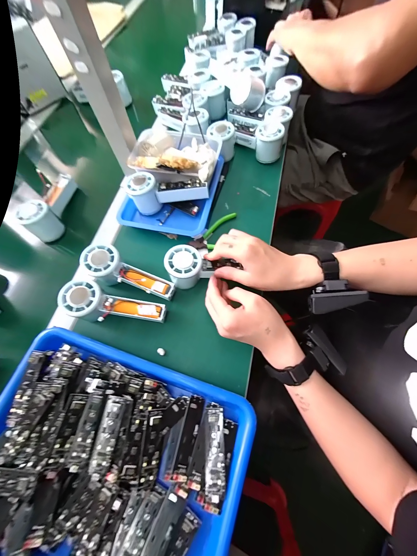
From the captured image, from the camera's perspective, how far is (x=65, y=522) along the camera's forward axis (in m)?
0.25

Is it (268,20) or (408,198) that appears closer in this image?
(268,20)

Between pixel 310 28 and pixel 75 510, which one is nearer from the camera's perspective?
pixel 75 510

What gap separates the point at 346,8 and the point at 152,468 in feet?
3.92

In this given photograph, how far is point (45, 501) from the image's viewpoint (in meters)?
0.25

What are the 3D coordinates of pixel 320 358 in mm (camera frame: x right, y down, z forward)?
(154, 111, 290)

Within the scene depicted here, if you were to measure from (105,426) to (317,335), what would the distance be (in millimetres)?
309

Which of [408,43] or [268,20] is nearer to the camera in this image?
[408,43]

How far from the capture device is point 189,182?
0.39 m

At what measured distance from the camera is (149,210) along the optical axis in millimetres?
418

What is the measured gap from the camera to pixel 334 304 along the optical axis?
28.7 cm

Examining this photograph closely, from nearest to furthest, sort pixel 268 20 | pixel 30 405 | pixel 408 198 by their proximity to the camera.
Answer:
pixel 30 405
pixel 268 20
pixel 408 198

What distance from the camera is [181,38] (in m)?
1.19

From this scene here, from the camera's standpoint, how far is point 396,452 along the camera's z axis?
0.28 metres

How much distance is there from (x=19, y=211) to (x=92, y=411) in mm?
364

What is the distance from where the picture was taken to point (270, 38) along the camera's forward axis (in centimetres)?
55.2

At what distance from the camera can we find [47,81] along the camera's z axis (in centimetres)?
56.2

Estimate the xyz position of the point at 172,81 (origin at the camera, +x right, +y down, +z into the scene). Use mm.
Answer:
(-95, -512, 551)

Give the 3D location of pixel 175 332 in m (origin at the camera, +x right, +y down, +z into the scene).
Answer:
(-0.054, 0.089, 0.349)

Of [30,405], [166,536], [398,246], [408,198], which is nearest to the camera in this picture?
[166,536]

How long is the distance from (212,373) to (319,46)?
620mm

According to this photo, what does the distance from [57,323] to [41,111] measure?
0.62m

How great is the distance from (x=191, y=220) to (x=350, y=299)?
0.978 feet
